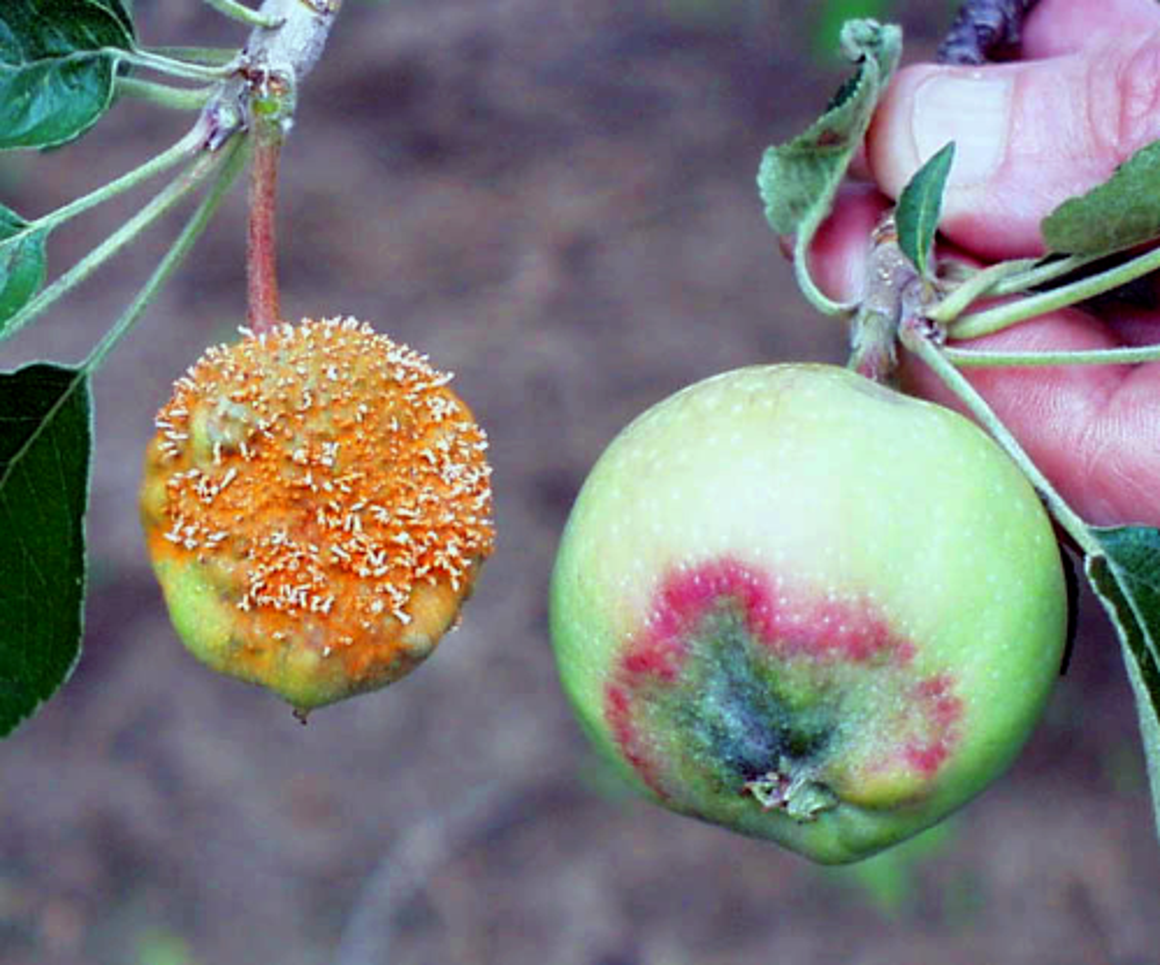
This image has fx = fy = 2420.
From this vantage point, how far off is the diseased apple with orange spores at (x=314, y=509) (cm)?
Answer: 24.3
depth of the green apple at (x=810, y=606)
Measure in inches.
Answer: 9.4
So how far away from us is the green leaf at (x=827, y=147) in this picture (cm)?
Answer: 27.8
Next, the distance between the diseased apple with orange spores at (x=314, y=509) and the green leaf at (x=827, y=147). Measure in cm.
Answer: 7.7
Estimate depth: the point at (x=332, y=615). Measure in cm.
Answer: 24.4
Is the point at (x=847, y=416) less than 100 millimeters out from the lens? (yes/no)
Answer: No.
